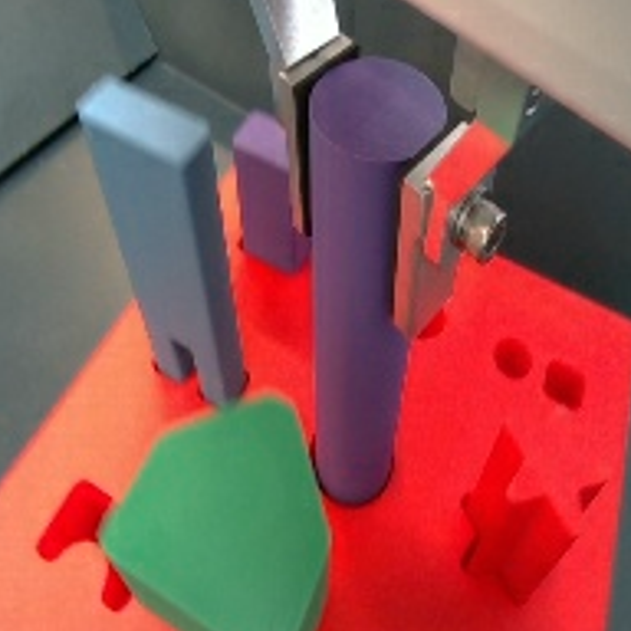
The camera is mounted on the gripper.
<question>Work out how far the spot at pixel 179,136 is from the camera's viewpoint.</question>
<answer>approx. 15.5 cm</answer>
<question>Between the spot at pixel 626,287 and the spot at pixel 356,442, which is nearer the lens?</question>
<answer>the spot at pixel 356,442</answer>
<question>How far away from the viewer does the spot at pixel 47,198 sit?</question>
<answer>approx. 36.6 cm</answer>
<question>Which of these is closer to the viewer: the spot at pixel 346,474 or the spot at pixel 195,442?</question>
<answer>the spot at pixel 195,442</answer>
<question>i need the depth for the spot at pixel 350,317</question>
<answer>approx. 14.9 cm</answer>
